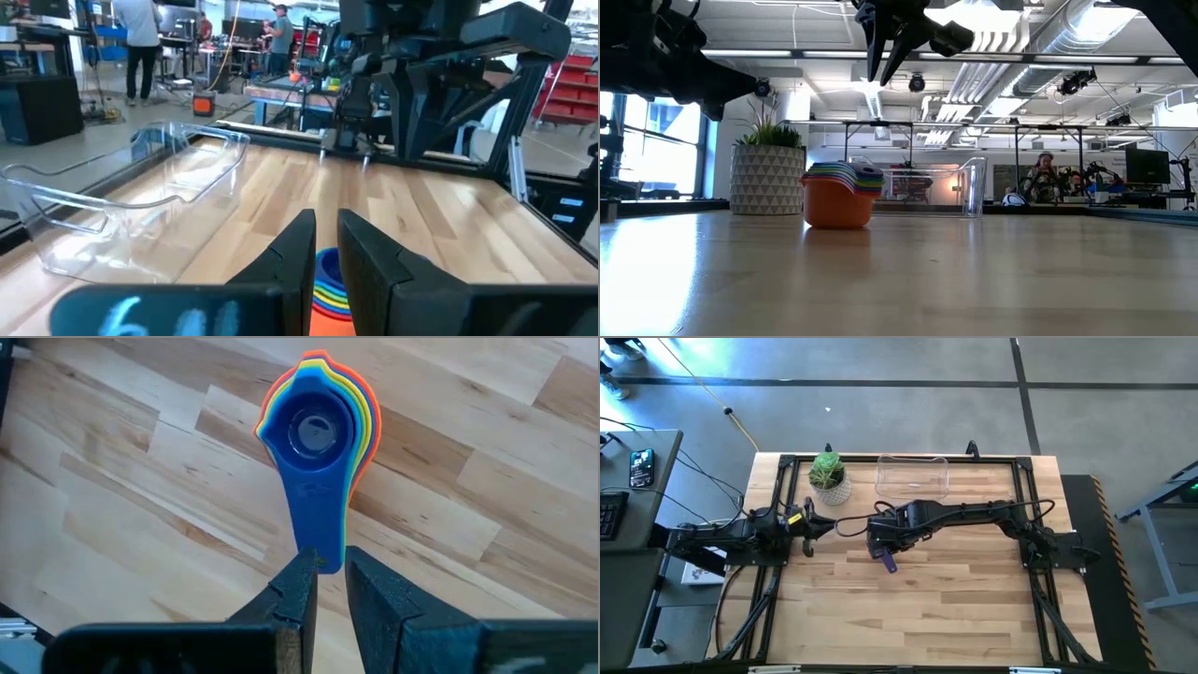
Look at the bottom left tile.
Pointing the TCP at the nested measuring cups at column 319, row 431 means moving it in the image up.
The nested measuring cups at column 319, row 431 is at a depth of 0.20 m.
